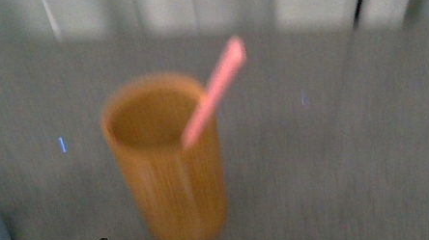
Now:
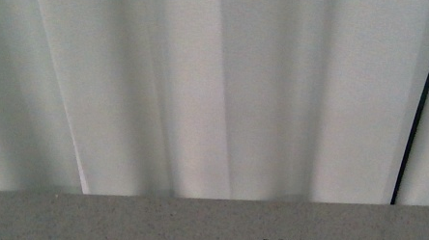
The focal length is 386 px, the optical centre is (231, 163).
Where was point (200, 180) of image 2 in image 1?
[165, 8]
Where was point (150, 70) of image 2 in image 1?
out of view
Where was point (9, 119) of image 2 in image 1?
out of view
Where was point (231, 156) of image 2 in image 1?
out of view
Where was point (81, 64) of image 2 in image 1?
out of view
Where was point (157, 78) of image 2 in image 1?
out of view
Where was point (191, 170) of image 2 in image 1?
out of view
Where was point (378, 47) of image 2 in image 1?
out of view
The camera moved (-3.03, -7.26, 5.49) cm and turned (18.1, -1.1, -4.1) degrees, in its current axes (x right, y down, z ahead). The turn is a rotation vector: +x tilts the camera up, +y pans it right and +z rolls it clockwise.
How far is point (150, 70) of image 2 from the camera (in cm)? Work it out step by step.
Match in image 1: out of view, so can't triangulate
Depth ≈ 50.0 cm
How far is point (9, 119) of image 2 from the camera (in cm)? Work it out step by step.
Match in image 1: out of view, so can't triangulate
Depth ≈ 53.3 cm
